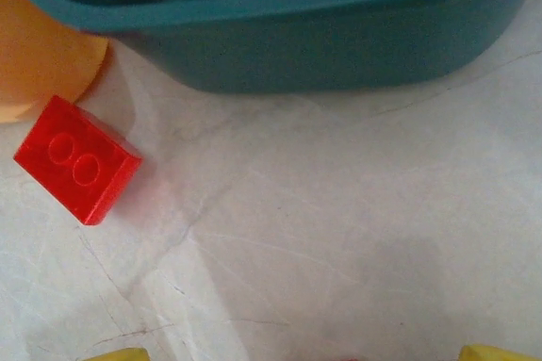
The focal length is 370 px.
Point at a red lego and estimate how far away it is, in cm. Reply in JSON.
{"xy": [70, 156], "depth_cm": 14.4}
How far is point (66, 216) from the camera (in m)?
0.168
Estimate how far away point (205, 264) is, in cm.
14.8
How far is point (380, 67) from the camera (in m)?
0.112
